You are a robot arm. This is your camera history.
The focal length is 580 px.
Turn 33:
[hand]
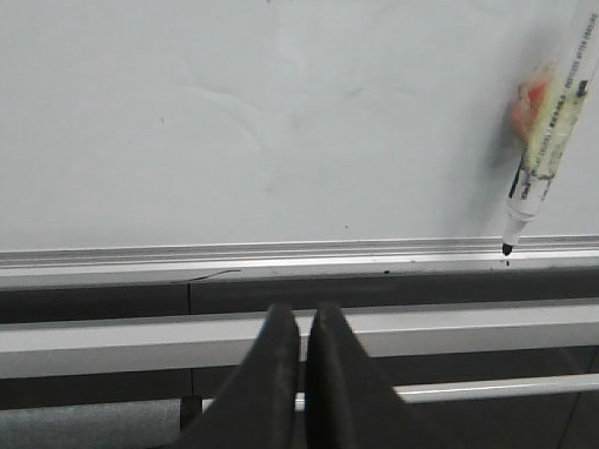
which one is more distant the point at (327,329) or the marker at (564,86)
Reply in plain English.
For the point at (327,329) versus the marker at (564,86), the deeper object is the marker at (564,86).
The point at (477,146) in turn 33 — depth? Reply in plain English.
Relative to the camera, the point at (477,146) in turn 33 sits at a depth of 270 millimetres.
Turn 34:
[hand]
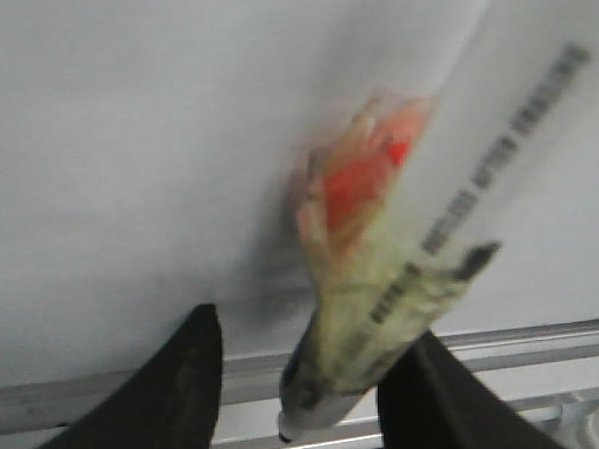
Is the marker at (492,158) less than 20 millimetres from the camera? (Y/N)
N
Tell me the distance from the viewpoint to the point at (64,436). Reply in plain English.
The depth of the point at (64,436) is 71 millimetres.
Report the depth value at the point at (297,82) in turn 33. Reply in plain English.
The depth of the point at (297,82) in turn 33 is 241 millimetres.
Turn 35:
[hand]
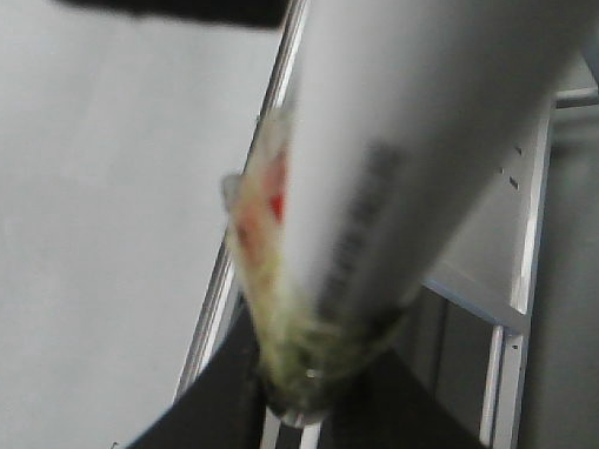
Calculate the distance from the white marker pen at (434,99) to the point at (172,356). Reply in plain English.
The 3D distance between the white marker pen at (434,99) and the point at (172,356) comes to 261 millimetres.
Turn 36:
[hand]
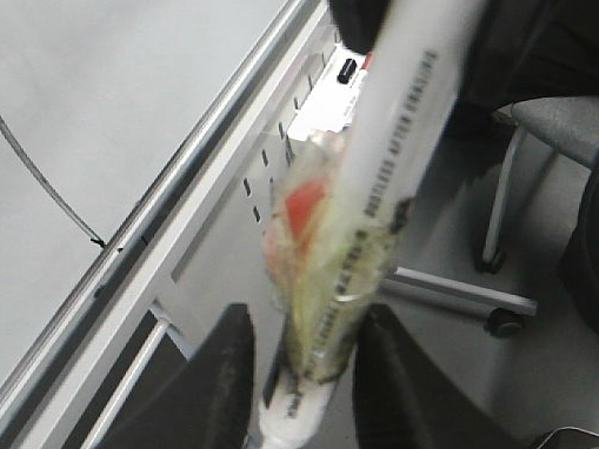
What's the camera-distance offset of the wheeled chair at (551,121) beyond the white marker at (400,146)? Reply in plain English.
The additional distance from the camera to the wheeled chair at (551,121), beyond the white marker at (400,146), is 818 millimetres.
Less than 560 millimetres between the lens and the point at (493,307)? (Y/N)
N
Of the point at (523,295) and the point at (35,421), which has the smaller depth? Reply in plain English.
Comparing the point at (523,295) with the point at (35,421), the nearer to the camera is the point at (35,421).
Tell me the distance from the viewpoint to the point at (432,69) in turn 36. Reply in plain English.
Seen from the camera, the point at (432,69) in turn 36 lies at a depth of 84 millimetres.
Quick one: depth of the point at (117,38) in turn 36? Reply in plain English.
The distance between the camera and the point at (117,38) in turn 36 comes out to 348 millimetres.
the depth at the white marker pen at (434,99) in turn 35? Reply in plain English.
Along the camera's viewing axis, the white marker pen at (434,99) in turn 35 is 38 millimetres out.
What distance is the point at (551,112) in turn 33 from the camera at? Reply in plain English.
From where the picture was taken, the point at (551,112) in turn 33 is about 240 millimetres away.
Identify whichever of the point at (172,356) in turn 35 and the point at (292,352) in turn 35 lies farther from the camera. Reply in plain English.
Checking the point at (172,356) in turn 35 against the point at (292,352) in turn 35, the farther from the camera turns out to be the point at (172,356) in turn 35.
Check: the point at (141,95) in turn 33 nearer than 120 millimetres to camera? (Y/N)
N
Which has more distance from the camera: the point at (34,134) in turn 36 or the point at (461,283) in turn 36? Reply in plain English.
Of the point at (461,283) in turn 36 and the point at (34,134) in turn 36, the one with the larger depth is the point at (461,283) in turn 36.
